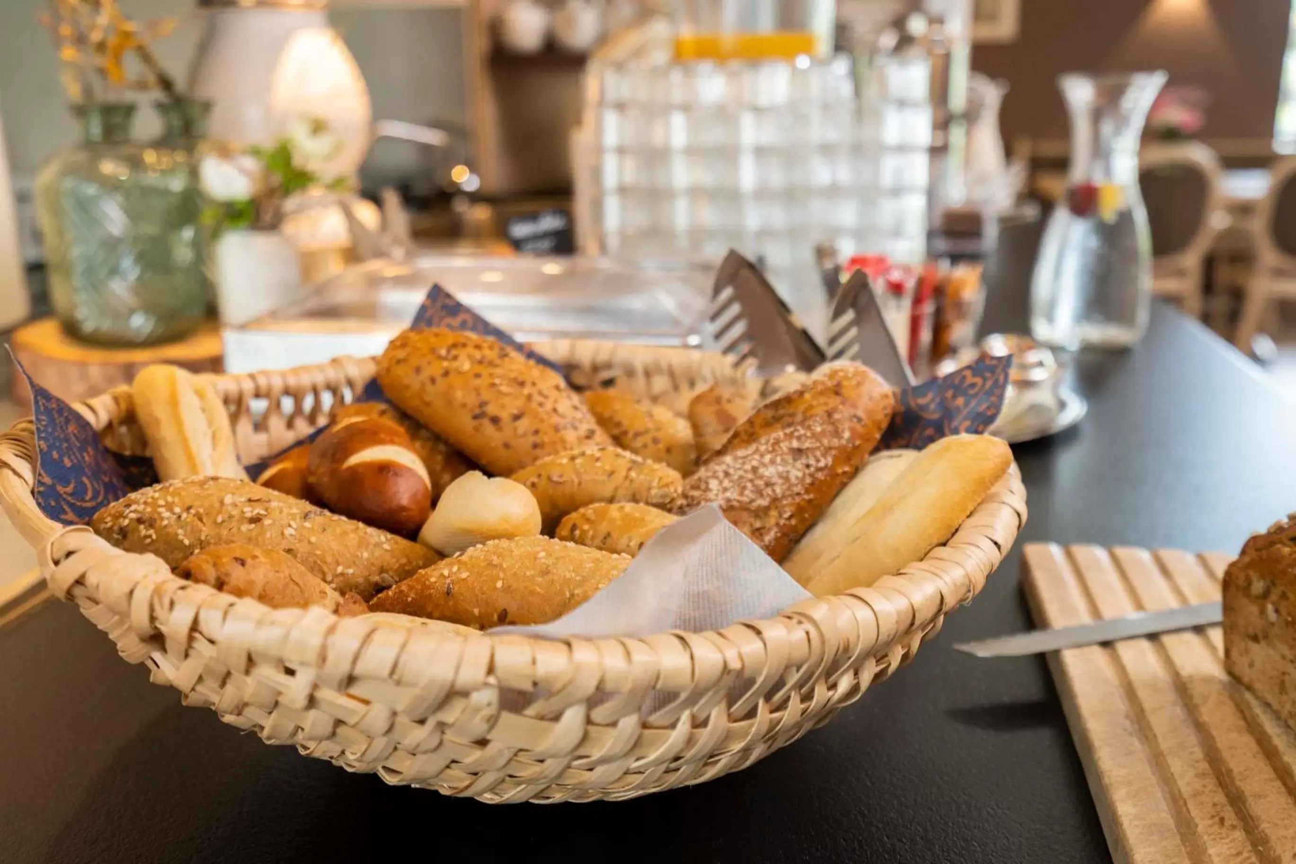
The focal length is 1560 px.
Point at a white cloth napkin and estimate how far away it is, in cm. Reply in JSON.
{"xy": [685, 584], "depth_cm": 62.1}
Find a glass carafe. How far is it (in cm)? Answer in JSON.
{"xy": [1098, 222], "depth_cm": 147.0}
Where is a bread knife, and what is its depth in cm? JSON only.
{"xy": [1096, 632], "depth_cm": 79.9}
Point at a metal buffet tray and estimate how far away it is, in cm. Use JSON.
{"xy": [489, 293], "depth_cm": 130.0}
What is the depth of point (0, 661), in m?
0.81
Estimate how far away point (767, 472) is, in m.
0.79
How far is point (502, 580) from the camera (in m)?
0.68
